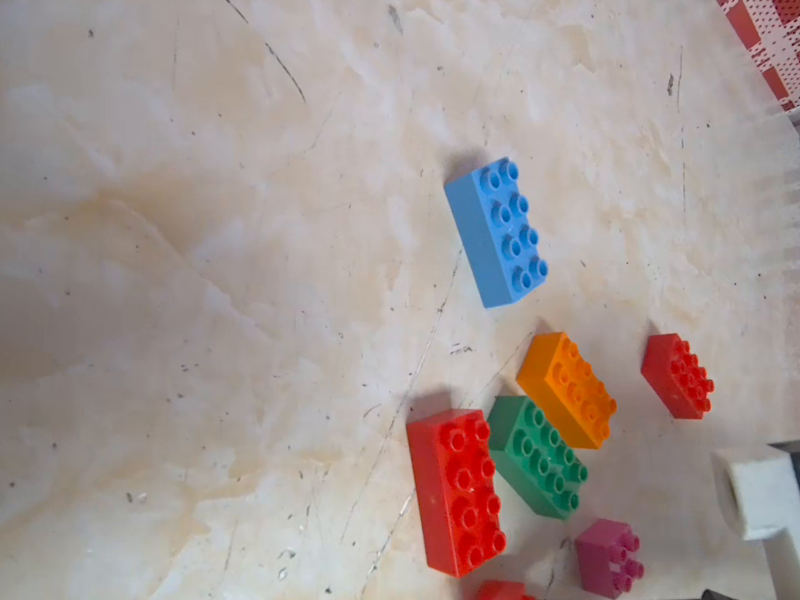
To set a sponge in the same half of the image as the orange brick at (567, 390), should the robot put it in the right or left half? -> Right
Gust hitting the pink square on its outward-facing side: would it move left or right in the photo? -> Left
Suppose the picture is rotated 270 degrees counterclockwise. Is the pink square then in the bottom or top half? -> Bottom
